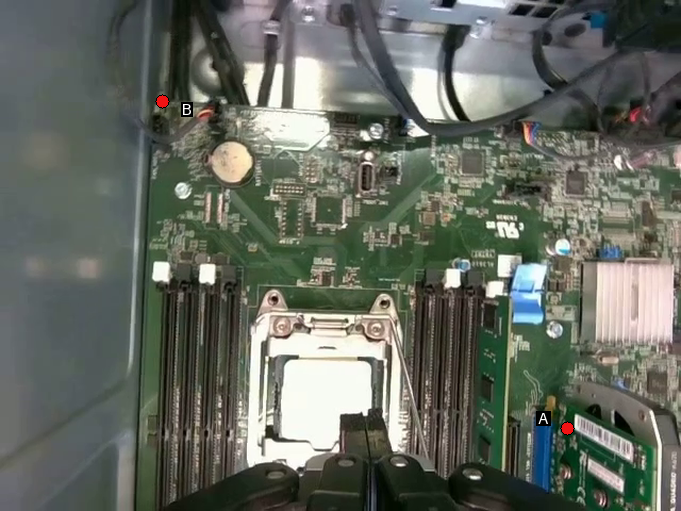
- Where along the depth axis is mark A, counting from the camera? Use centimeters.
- 19.9 centimetres
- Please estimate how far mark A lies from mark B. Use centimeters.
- 25.1 centimetres
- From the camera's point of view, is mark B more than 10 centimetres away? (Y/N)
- Y
